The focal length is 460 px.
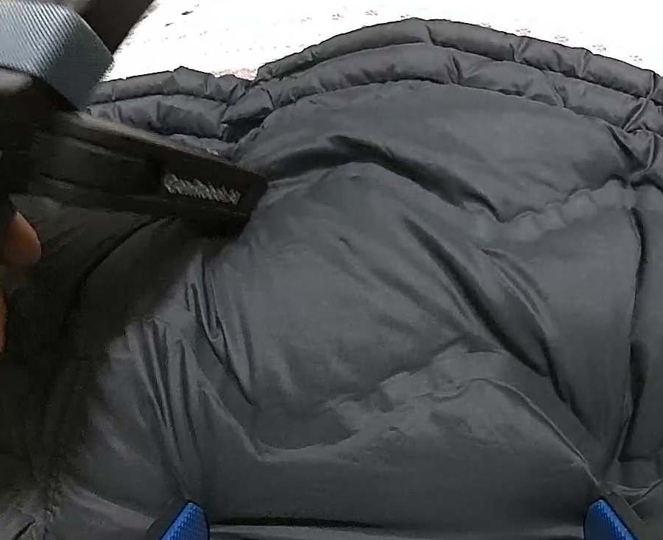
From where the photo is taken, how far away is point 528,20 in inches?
12.60

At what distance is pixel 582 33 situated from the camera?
30.2 cm

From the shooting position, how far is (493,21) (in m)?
0.319

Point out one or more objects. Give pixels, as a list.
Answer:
- dark navy quilted puffer jacket (470, 309)

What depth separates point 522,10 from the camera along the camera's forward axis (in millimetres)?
334
